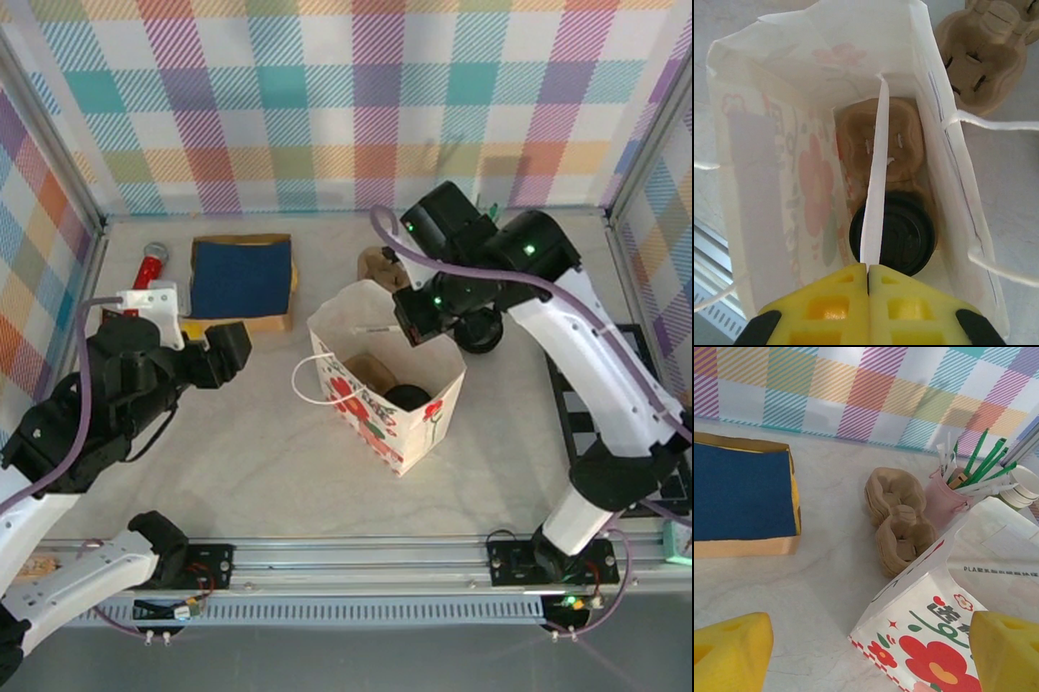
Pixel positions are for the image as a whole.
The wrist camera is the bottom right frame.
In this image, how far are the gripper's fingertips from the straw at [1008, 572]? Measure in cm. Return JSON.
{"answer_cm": 29.5}
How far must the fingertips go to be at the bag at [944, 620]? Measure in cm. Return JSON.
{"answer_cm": 18.8}
